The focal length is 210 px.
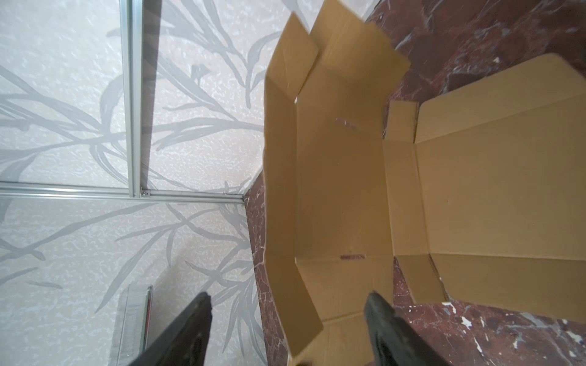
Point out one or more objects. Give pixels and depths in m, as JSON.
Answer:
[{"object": "box", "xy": [475, 174], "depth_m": 0.239}]

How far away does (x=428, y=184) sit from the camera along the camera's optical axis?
0.27 metres

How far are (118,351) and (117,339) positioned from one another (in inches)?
1.39

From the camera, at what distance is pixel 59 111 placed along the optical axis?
462mm

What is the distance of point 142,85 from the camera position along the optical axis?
423 mm

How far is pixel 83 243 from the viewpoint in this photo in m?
0.62

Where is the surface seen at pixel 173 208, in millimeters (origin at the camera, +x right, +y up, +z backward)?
(-433, -87, -802)

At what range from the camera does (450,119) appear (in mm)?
263

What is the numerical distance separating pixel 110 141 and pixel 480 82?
2.526 feet

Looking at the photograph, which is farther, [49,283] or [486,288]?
[49,283]

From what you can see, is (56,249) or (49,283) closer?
(49,283)

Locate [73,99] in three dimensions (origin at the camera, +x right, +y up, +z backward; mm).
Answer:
(-460, 173, -448)

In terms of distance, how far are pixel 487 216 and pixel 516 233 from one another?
0.03 metres

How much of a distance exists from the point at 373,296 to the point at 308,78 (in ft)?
0.60

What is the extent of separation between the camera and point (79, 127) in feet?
1.65

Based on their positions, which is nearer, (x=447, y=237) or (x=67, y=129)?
(x=447, y=237)

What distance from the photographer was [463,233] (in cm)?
24.3

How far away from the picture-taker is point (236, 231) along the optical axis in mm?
887
